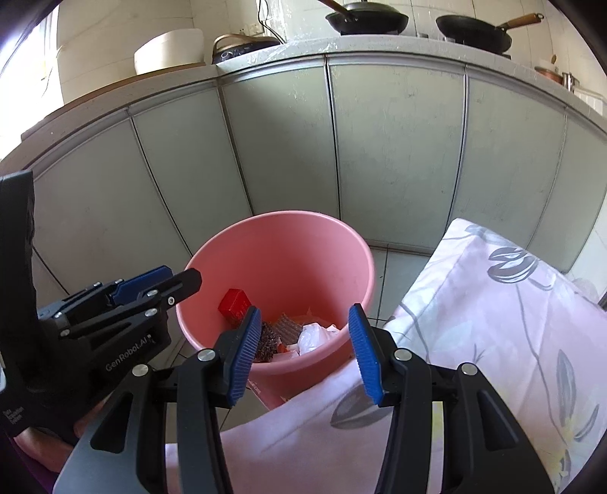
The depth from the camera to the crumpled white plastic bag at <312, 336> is 26 cm.
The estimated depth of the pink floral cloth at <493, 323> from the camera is 17 cm.
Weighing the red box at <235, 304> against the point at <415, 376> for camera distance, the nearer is the point at <415, 376>.
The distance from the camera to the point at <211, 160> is 69 cm.
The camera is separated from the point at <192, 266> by 27 cm.
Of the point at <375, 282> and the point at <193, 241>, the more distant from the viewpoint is the point at <193, 241>.
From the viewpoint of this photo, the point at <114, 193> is 40 cm away.
